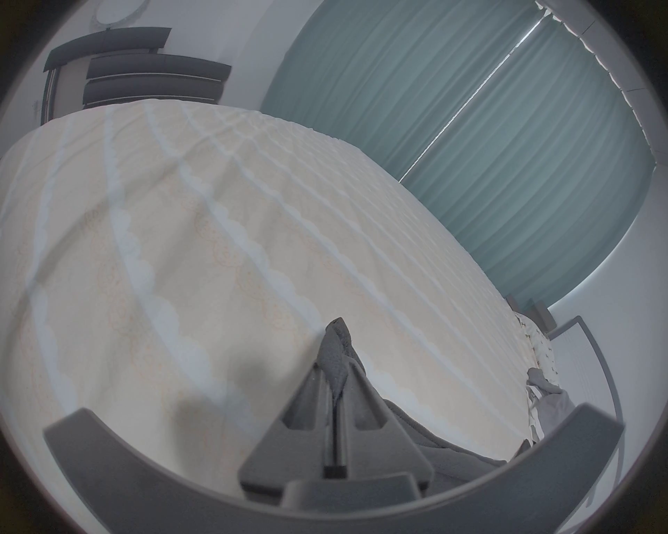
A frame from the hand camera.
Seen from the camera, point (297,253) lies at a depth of 0.16m.
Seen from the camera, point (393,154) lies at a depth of 1.18m.
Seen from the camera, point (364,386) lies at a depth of 0.07m.
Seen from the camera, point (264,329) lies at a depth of 0.10m.
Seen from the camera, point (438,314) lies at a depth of 0.24m.
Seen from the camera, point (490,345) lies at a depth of 0.30m.
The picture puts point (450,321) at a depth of 0.25m.
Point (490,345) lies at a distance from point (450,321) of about 0.19m.
